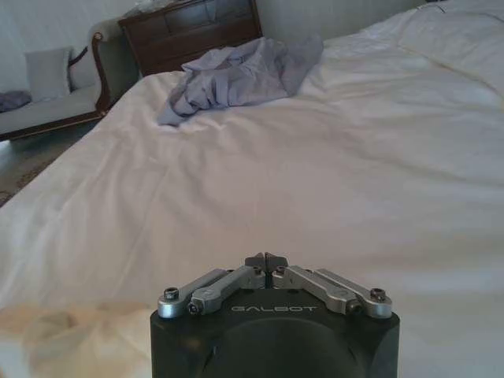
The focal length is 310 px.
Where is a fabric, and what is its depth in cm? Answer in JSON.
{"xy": [46, 66], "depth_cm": 310.3}
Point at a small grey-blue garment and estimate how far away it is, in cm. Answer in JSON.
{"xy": [263, 70], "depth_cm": 88.2}
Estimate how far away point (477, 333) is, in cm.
25.3
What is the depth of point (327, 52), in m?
1.114
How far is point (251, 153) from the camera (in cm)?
59.8
